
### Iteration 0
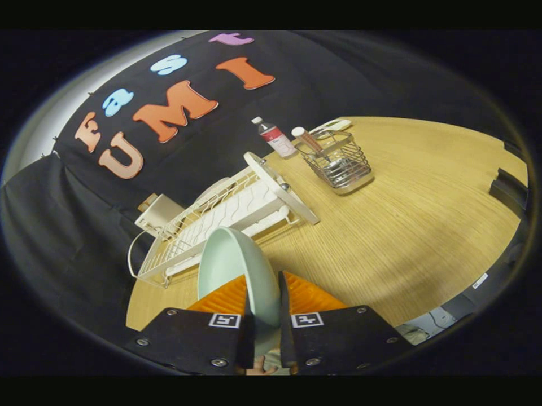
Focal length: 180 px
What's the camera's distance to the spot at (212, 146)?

I'd say 0.755 m.

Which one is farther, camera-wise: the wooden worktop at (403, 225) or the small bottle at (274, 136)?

The small bottle sits farther back.

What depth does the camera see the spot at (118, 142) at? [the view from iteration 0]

It's about 0.629 m away.

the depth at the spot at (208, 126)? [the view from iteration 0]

0.700 m, roughly.


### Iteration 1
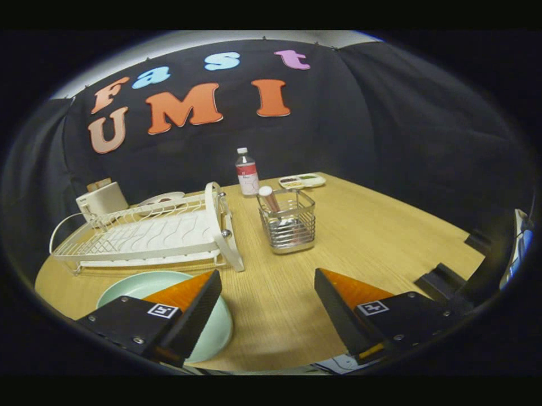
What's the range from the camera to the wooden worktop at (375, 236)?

The depth is 0.292 m.


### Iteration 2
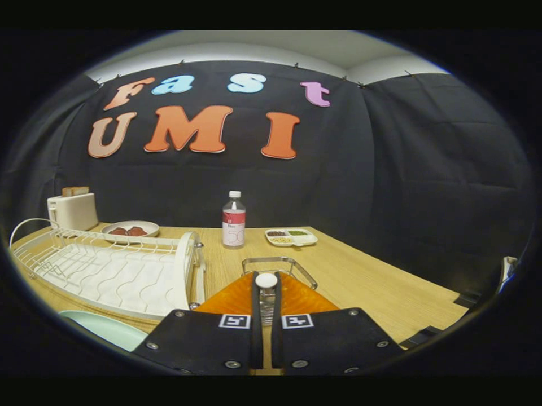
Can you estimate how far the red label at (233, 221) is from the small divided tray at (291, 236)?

My estimate is 0.214 m.

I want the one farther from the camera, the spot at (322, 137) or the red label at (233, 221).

The spot at (322, 137) is further.

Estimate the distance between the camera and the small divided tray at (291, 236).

Estimated at 0.591 m.


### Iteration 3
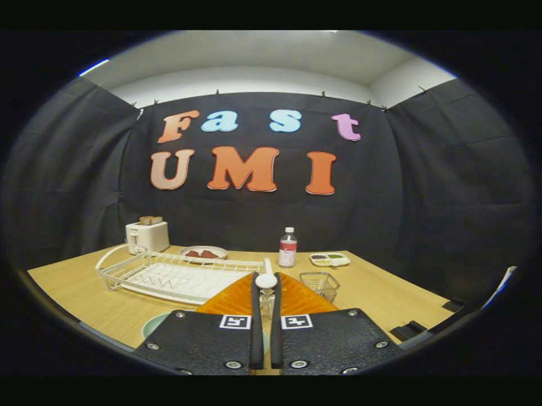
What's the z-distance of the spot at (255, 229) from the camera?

Estimated at 0.879 m.

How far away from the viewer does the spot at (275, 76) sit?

It's 0.956 m away.

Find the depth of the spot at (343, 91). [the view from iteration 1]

0.721 m.

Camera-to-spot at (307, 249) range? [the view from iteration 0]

The depth is 0.225 m.

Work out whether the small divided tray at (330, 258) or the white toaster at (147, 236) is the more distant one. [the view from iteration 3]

The small divided tray is deeper.

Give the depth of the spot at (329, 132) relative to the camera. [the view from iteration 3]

It's about 0.914 m away.

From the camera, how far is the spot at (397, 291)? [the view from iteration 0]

The spot at (397, 291) sits about 0.115 m away.

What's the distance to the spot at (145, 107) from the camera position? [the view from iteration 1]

Roughly 0.568 m.

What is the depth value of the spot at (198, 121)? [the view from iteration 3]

Around 0.888 m.

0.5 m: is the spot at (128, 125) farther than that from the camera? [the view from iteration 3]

yes

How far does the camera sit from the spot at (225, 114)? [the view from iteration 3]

About 0.895 m.

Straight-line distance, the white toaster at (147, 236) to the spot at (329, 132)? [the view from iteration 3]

Looks like 1.042 m.

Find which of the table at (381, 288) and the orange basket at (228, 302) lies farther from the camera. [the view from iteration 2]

My answer is the table.

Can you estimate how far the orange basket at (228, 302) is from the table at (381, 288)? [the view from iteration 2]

Straight line: 0.361 m.

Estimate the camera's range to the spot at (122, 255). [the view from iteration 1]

The depth is 0.229 m.

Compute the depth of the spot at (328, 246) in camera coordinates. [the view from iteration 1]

The depth is 0.286 m.

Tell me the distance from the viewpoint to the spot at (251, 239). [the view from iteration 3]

Looks like 0.877 m.

